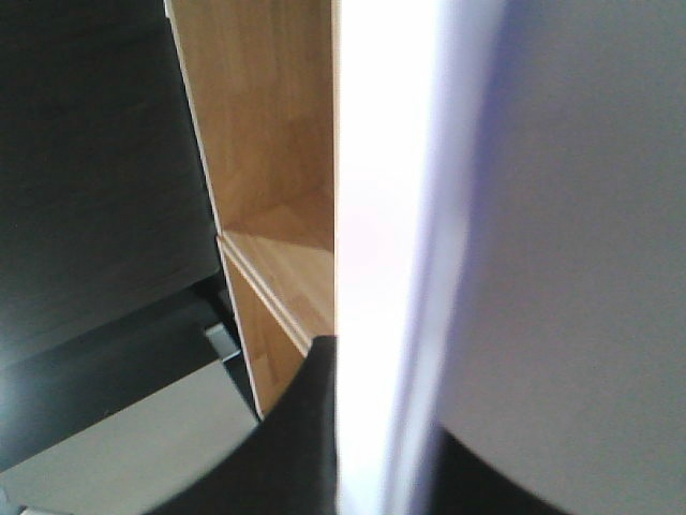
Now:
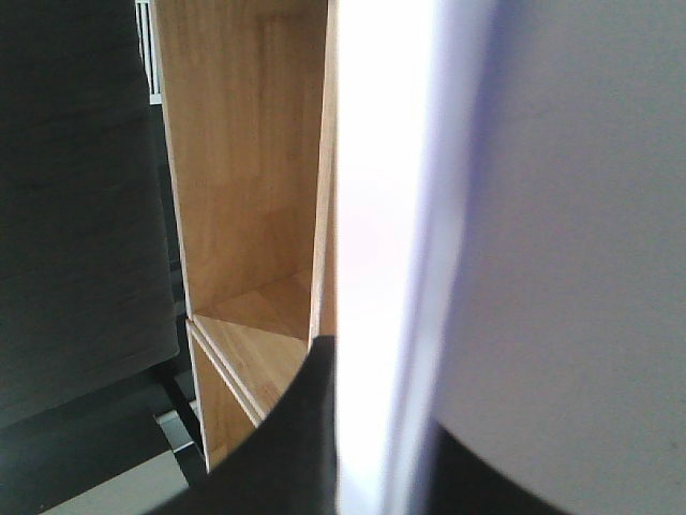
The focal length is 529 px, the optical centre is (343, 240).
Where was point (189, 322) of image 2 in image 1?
[219, 238]
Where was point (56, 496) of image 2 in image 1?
[119, 402]
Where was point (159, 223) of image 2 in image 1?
[187, 142]
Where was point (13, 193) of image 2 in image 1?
[40, 117]
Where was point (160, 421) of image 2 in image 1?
[208, 333]
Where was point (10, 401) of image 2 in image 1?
[65, 319]
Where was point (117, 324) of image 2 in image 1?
[157, 244]
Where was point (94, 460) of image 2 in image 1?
[151, 370]
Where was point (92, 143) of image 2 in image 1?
[111, 60]
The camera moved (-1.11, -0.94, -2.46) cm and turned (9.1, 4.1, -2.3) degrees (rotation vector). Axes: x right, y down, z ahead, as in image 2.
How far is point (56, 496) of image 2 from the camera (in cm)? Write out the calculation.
Same point in image 1: (119, 402)
Lens distortion: small
Without the rotation = (119, 402) rotated by (-9.1, -4.1, 2.3) degrees = (47, 496)
Shift in x = 47 - 56 = -9 px, too small to triangulate
Estimated depth ~ 151.1 cm
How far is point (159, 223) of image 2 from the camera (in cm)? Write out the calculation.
Same point in image 1: (187, 142)
Lens distortion: small
Without the rotation = (187, 142) rotated by (-9.1, -4.1, 2.3) degrees = (150, 219)
Shift in x = 150 - 159 = -9 px, too small to triangulate
Estimated depth ~ 121.9 cm
